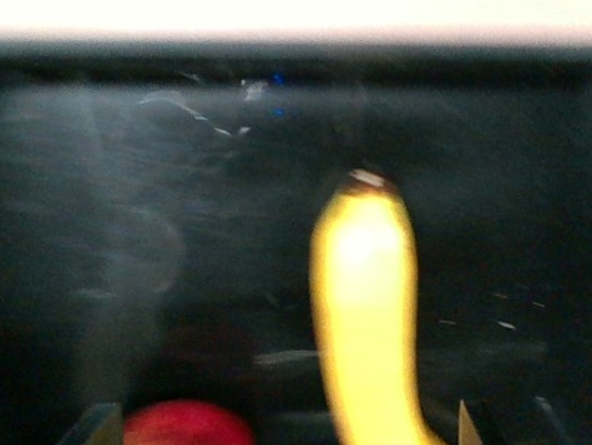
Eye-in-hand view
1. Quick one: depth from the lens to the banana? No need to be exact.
23cm.
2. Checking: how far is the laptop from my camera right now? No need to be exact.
Not in the image.
